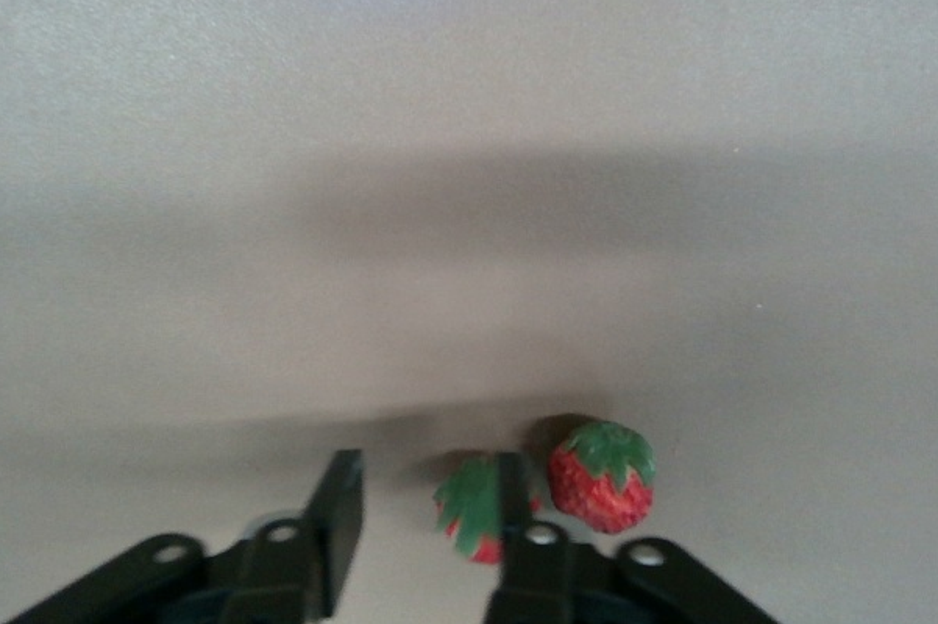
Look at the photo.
sideways offset of the small red strawberry at pixel column 601, row 471 from fingertips (inches; use signs: + is right) ... +1.9
remaining stroke from the jaw tips to the small red strawberry at pixel column 601, row 471 (inches) ... 0.3
